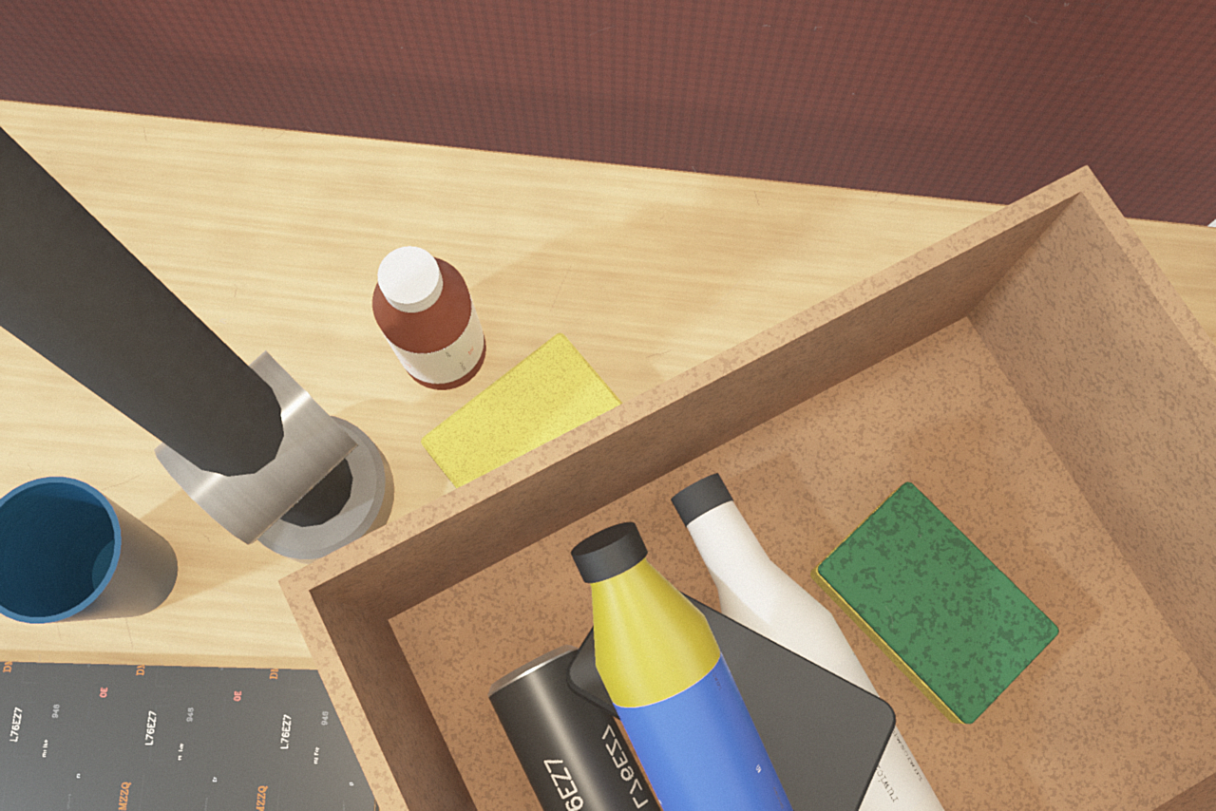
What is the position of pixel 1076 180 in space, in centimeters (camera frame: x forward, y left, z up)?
(50.0, -21.2, 10.2)

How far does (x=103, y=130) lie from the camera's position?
0.697 metres

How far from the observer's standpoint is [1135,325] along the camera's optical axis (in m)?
0.508

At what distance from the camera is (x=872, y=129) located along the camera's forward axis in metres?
0.950

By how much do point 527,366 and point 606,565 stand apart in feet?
0.656

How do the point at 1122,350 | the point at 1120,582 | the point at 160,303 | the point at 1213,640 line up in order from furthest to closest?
the point at 1120,582 → the point at 1213,640 → the point at 1122,350 → the point at 160,303

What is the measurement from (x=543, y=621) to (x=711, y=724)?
0.180 meters

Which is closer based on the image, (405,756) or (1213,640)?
(405,756)

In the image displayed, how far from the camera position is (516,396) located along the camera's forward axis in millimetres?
620

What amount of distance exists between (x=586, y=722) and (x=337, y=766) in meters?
0.139

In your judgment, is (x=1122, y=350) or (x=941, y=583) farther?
(x=941, y=583)

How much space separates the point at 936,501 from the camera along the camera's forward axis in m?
0.630

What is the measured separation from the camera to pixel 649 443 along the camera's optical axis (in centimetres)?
52.8

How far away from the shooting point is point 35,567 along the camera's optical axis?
0.570 m

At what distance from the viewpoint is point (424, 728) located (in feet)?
1.817

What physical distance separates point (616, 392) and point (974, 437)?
0.209 metres

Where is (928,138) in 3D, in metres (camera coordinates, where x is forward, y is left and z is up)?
(0.952, -0.276, 0.231)
